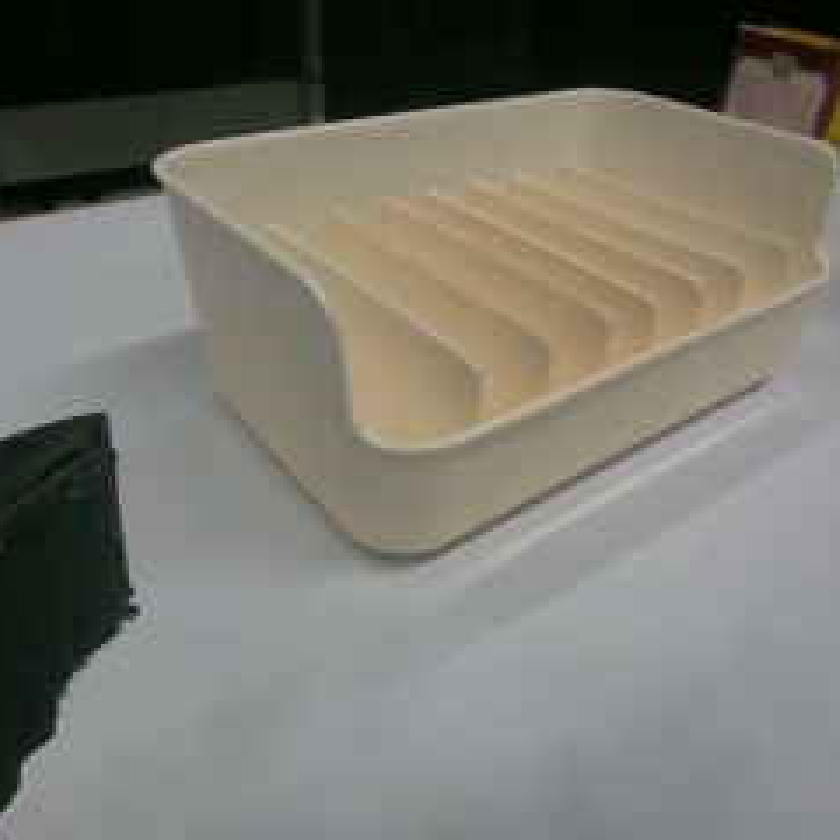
At what distance from the camera does the tray appear in centimetres? No need to be exact. Leave out the unit. 22
The tray: how wide in centimetres? No need to be exact. Leave out the unit. 24
